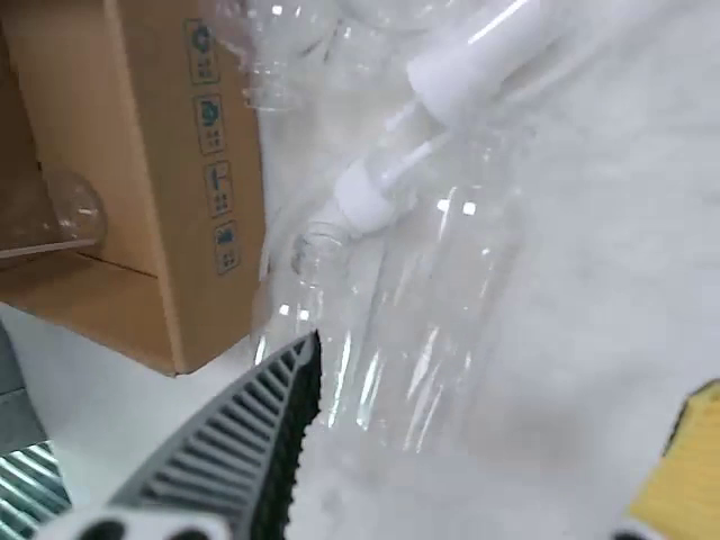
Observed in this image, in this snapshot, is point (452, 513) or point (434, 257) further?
point (452, 513)

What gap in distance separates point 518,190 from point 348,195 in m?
0.057

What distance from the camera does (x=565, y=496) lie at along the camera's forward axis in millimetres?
190

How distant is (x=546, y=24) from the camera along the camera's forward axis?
0.134m

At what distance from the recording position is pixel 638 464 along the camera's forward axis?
6.72 inches

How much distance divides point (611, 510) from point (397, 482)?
90mm

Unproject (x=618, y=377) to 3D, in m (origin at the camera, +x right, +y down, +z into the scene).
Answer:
(0.082, 0.034, 0.164)

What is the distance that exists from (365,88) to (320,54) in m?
0.020

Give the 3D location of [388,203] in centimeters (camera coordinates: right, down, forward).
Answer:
(1.0, -2.5, 18.1)

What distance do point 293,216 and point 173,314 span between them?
6.0 centimetres

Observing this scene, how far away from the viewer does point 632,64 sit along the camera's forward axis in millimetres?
132

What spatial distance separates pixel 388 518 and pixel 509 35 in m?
0.215

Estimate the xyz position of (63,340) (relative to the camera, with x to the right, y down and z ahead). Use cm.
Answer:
(-19.7, 4.5, 33.6)

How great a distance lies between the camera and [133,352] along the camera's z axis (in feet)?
0.646

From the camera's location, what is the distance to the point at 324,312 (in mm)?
217

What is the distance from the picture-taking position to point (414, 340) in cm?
19.9

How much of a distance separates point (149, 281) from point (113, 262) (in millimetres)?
33

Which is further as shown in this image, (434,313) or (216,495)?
(434,313)

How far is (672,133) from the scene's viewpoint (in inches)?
5.25

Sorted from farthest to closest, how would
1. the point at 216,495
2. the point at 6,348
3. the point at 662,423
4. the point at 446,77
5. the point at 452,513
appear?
the point at 6,348
the point at 452,513
the point at 662,423
the point at 446,77
the point at 216,495

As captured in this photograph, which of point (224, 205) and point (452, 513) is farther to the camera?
point (452, 513)

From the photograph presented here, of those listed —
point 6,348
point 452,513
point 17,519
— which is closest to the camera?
point 452,513

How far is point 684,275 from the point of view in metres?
0.144
